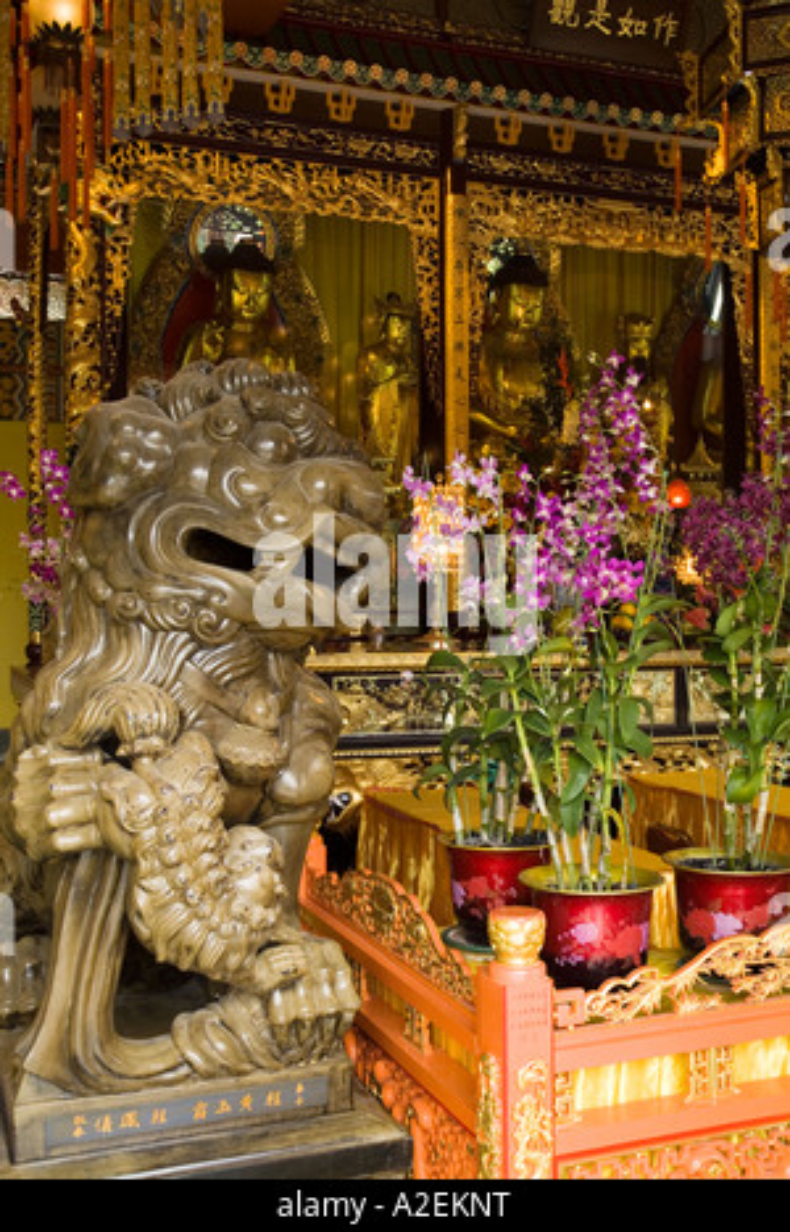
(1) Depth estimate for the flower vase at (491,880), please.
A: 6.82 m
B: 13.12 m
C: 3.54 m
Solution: C: 3.54 m
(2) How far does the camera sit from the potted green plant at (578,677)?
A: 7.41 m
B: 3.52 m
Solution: B: 3.52 m
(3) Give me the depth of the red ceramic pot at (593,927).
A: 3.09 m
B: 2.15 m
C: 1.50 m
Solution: A: 3.09 m
